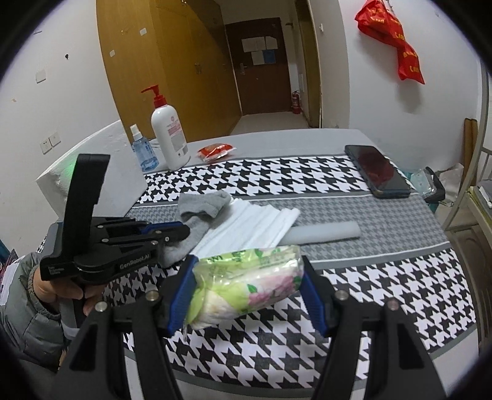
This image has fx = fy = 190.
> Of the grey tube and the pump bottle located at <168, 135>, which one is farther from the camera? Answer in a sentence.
In terms of distance to the camera, between the pump bottle located at <168, 135> and the grey tube the larger belongs to the pump bottle.
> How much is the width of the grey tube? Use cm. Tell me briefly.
The estimated width of the grey tube is 2.1 cm.
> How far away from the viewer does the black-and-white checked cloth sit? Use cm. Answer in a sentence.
In camera coordinates, the black-and-white checked cloth has a depth of 31.2 cm.
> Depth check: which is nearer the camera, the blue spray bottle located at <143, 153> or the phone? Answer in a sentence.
Comparing the blue spray bottle located at <143, 153> with the phone, the nearer to the camera is the phone.
